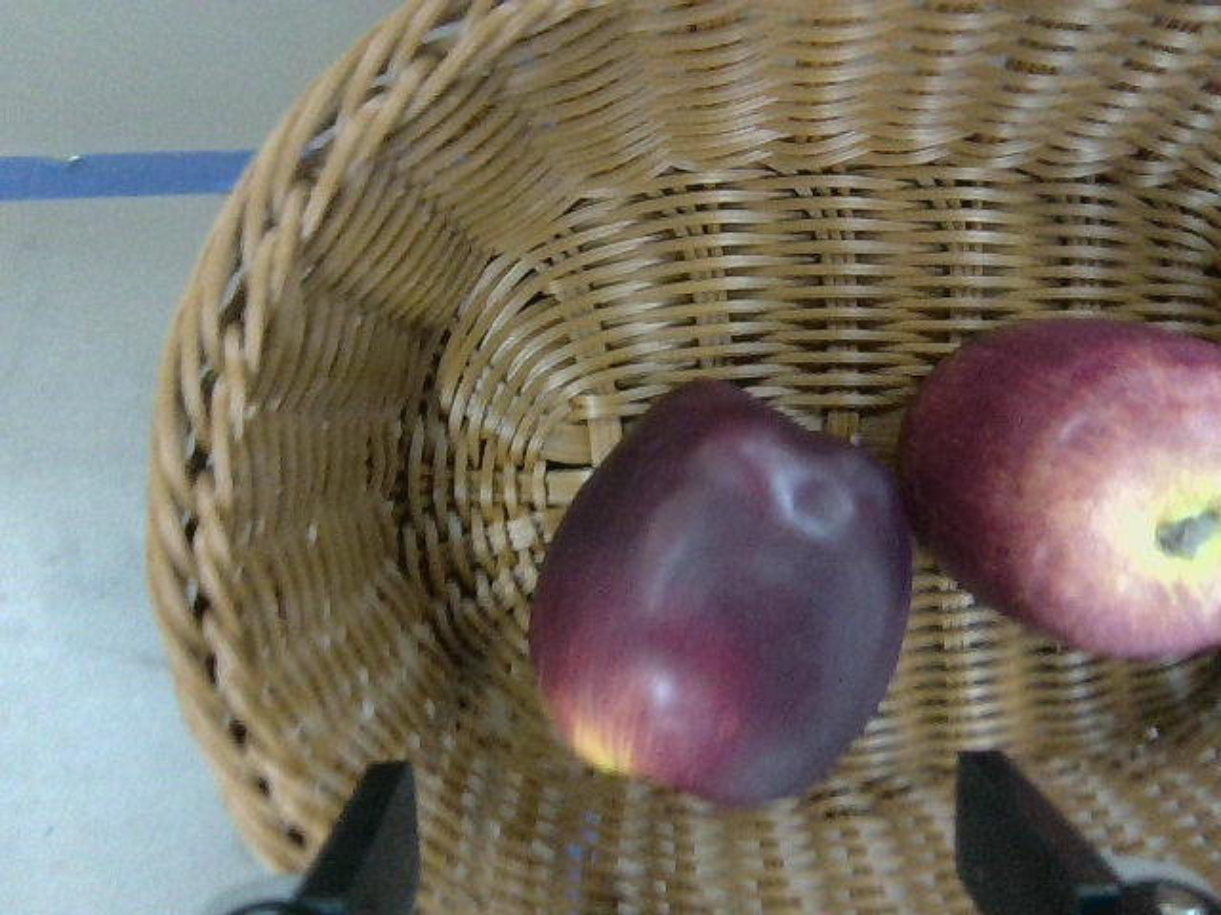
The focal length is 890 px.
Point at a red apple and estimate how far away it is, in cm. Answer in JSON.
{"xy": [1061, 439], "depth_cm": 17.1}
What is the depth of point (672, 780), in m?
0.167
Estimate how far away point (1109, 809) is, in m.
0.242
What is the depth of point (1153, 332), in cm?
17.9
